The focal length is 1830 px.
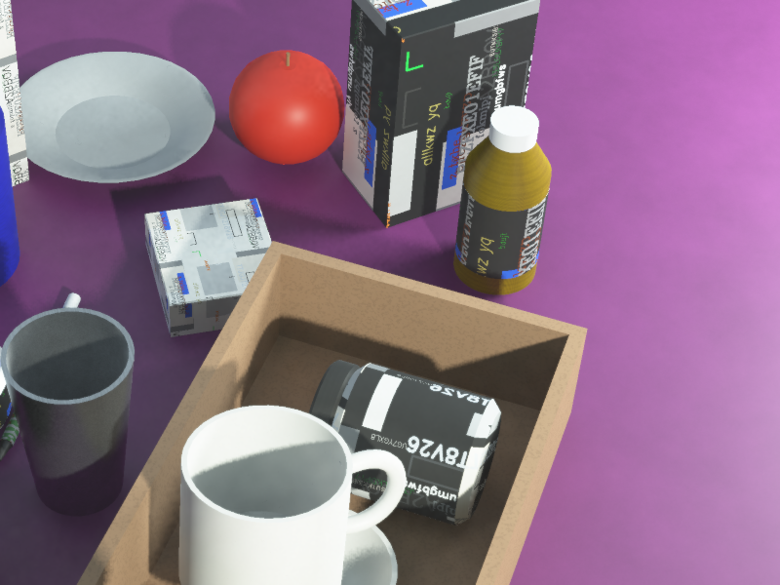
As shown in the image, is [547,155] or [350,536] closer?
[350,536]

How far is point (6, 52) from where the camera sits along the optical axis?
3.854 feet

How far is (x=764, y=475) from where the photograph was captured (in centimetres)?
111.0

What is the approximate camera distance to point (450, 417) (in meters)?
1.023

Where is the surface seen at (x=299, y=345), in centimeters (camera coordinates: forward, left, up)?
(115.9, 5.7, -3.4)

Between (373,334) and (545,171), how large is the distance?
5.94 inches

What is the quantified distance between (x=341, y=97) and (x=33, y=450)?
37.0 cm

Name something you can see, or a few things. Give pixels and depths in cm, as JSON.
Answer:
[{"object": "bottle", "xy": [503, 206], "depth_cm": 115.0}, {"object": "cup", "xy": [77, 429], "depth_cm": 99.1}]

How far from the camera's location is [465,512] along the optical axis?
1031mm

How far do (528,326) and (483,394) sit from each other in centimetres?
7.3

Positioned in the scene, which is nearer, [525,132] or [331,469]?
[331,469]

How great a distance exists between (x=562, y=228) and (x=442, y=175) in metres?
0.092

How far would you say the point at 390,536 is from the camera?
41.57 inches

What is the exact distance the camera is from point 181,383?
3.720 feet

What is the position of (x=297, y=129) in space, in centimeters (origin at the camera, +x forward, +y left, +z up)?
(123.7, 6.2, 11.1)

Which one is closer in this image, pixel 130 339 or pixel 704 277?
pixel 130 339

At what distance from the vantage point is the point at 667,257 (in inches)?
48.87

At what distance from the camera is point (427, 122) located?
1194mm
